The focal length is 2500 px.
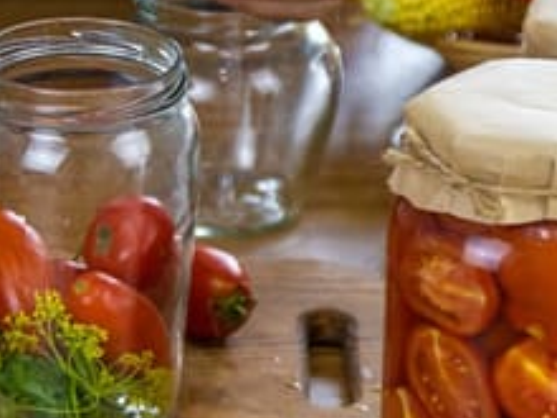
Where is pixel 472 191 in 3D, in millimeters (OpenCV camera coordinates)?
(93, -9, 1215)

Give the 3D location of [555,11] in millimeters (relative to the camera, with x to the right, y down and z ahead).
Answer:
(153, -109, 1394)

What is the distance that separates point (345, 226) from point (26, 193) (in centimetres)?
34

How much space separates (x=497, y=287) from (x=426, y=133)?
83mm

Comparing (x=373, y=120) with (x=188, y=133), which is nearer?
(x=188, y=133)

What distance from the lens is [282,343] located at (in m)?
1.54

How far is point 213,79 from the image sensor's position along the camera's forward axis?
5.64 feet

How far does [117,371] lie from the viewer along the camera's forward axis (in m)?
1.40

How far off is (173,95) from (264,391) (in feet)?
0.63

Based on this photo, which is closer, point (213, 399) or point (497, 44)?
point (213, 399)

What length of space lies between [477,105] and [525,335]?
0.38 feet

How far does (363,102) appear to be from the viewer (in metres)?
1.90

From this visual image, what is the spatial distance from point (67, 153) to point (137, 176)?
43 mm

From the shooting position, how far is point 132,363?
55.3 inches

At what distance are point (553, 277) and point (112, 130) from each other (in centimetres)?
30

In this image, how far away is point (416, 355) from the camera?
128 centimetres

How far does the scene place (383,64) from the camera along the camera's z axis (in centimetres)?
195

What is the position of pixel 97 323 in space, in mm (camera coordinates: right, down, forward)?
(-101, 63, 1393)

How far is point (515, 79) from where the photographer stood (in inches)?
50.5

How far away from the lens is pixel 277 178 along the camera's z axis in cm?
172

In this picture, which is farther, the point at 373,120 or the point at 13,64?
the point at 373,120
